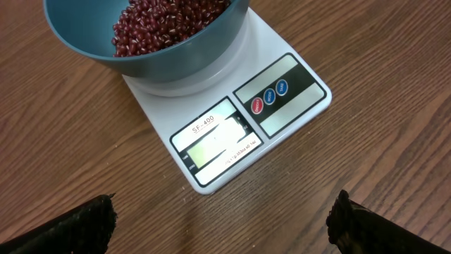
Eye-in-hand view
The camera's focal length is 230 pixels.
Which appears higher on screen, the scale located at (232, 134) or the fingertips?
the scale located at (232, 134)
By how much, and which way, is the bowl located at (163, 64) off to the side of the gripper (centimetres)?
left 4.2 centimetres
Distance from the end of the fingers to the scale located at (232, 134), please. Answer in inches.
4.5 inches
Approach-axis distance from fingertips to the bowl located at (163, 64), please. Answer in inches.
3.4 inches
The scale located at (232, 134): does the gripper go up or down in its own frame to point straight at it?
down
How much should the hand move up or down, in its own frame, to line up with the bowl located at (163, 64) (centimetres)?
up 4.3 centimetres
